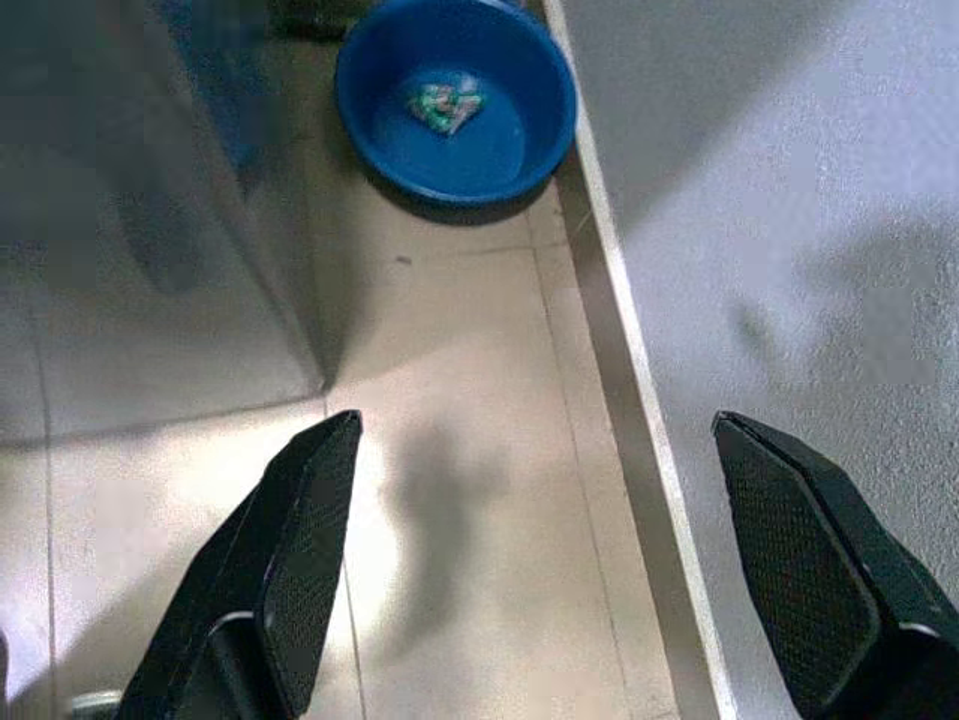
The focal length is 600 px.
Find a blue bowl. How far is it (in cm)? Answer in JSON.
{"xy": [525, 123], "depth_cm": 81.5}
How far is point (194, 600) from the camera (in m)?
0.069
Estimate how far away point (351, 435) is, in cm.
10.4
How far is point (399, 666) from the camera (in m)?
0.622
